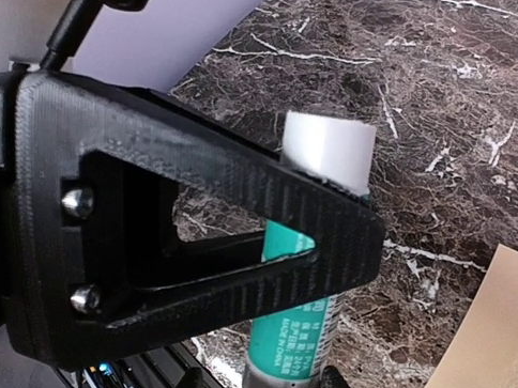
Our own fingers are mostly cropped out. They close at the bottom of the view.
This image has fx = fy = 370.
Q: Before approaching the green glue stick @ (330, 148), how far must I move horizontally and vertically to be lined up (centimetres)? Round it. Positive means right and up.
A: (1, 6)
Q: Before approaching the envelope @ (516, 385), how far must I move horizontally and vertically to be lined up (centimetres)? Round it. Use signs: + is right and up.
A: (21, -15)
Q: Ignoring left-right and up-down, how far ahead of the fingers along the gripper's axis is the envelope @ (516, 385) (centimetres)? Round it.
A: 7
